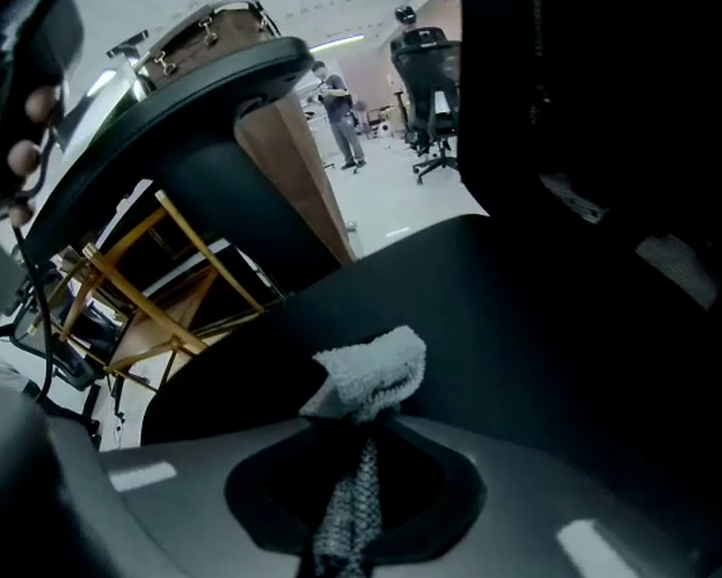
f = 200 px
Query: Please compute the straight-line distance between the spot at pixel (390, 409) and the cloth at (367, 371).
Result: about 26 mm
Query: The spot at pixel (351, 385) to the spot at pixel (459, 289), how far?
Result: about 109 mm
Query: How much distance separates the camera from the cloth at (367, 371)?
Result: about 91 mm
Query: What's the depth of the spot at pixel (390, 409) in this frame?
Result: about 93 mm
